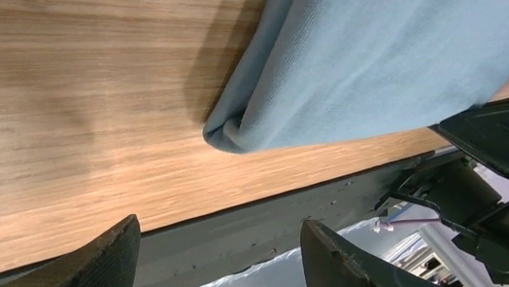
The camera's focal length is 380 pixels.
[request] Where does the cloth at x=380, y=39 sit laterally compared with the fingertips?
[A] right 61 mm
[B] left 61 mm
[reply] [A] right 61 mm
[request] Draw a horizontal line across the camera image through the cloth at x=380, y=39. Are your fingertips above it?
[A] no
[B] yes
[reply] [A] no
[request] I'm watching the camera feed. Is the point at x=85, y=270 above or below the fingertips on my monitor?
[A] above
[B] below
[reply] [B] below
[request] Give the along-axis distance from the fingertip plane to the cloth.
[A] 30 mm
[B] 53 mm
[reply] [B] 53 mm
